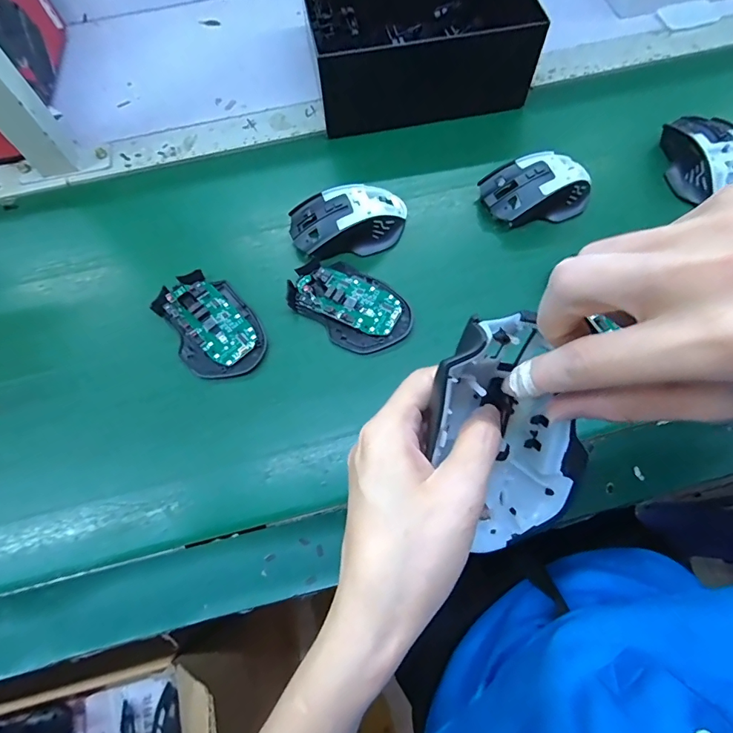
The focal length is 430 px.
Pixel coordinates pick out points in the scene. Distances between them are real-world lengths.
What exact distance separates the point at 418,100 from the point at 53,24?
1.576 ft

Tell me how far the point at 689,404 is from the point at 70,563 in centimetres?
40.8

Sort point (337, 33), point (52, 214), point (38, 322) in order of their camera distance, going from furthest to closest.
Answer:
point (337, 33), point (52, 214), point (38, 322)

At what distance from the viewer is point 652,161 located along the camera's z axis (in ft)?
1.50

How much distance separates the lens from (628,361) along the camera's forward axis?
14.0 centimetres

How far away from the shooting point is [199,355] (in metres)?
0.38

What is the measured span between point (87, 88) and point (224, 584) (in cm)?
59.9

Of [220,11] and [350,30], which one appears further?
[220,11]

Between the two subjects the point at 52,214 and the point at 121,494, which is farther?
the point at 52,214

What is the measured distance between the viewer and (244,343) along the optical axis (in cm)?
37.8

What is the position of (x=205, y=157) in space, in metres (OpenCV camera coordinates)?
(-0.179, -0.233, 0.476)

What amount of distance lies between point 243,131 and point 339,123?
0.12 m

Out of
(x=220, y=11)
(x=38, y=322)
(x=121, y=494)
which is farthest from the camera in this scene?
(x=220, y=11)

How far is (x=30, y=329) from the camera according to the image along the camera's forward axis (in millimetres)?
396

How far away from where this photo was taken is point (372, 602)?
162 mm

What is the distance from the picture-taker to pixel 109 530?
329mm

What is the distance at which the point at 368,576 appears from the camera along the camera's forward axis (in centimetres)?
16.5

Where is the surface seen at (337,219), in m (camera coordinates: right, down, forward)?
(-0.027, -0.137, 0.397)

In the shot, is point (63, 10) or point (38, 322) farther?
point (63, 10)

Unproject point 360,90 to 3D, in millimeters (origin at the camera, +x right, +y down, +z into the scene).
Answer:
(-6, -278, 429)

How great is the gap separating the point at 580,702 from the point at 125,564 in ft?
1.03

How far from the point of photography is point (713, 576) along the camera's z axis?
931 millimetres

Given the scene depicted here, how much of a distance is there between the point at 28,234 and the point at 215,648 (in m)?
0.50
